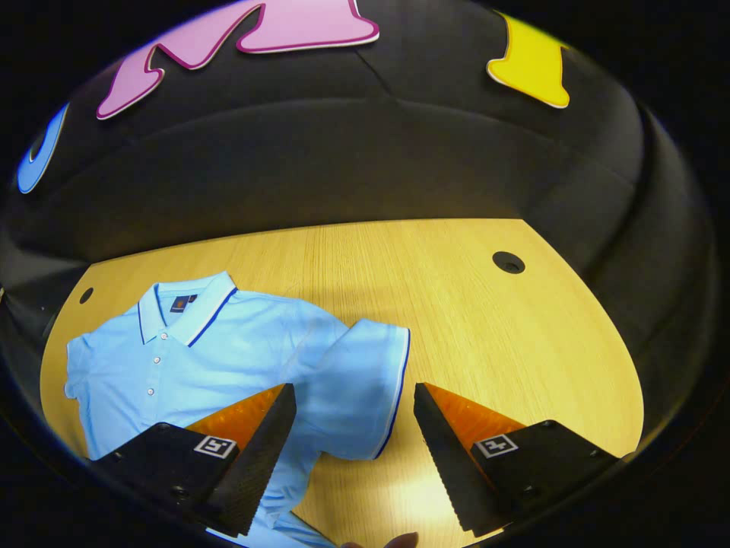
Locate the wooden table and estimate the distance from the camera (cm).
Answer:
[489,342], 22.1 cm

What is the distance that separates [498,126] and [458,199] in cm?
16.6

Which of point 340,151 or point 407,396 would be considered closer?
point 407,396

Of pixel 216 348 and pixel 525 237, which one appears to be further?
pixel 525 237

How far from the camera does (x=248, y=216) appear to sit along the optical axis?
36.0cm

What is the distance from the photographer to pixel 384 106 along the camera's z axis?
23.2 cm

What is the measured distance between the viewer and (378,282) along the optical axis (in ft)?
0.972

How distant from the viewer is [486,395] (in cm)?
17.6

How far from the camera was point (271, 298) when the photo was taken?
276 mm

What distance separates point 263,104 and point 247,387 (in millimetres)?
348

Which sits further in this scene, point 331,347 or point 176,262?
point 176,262

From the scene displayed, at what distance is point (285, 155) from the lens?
27.5cm

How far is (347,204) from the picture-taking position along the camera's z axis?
37.4 centimetres

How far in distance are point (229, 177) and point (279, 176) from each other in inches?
2.94

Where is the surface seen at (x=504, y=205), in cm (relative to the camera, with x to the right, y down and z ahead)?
(27.2, -15.1, 40.2)

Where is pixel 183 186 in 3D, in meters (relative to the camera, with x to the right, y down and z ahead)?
(-0.268, -0.153, 0.268)

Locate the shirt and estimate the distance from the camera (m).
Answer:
(208, 357), 0.208 m

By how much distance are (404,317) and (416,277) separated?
0.072m

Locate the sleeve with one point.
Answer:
[360,388]

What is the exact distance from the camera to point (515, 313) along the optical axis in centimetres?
25.1
